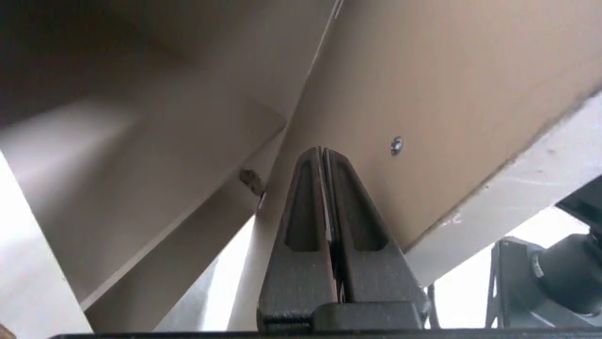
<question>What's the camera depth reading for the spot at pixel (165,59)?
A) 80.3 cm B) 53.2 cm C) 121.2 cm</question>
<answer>B)</answer>
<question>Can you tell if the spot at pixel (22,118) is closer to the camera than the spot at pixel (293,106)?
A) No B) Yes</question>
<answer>B)</answer>
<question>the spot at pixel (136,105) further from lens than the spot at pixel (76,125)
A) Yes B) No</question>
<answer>A)</answer>
